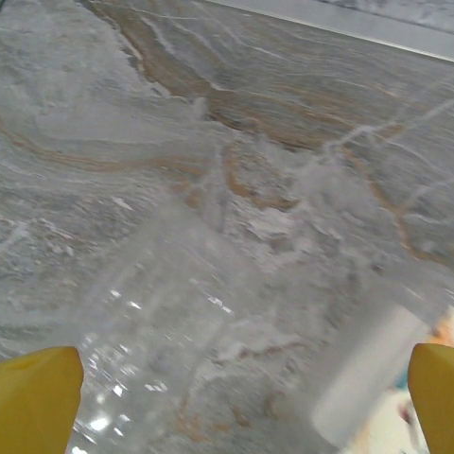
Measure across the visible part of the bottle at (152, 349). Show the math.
Actual size ≈ 7.0 cm
Edges: (87, 298), (190, 379)
Size in pixels = √((190 − 87)² + (379 − 298)²) = 131 px
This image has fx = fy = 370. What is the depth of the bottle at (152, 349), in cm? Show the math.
Distance from the camera = focal length × actual size / size in pixels = 370 × 7.0 / 131 = 19.8 cm
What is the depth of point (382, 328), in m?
0.20
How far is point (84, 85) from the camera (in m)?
0.23
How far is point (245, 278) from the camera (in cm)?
20.2
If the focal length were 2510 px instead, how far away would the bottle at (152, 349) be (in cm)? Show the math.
Distance from the camera = focal length × actual size / size in pixels = 2510 × 7.0 / 131 = 134.1 cm
